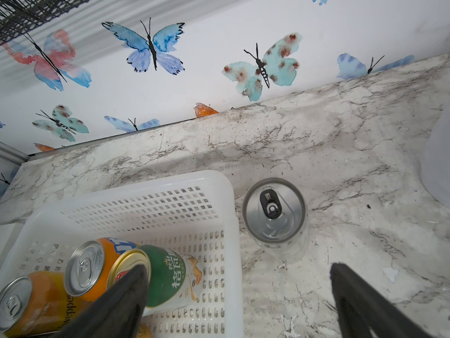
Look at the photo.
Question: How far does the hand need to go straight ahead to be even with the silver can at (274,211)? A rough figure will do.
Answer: 69 millimeters

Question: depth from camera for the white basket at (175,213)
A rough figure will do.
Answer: 309 millimeters

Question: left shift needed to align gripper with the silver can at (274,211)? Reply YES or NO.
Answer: NO

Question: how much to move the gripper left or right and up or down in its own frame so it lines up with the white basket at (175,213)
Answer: 95 millimeters left, 113 millimeters down

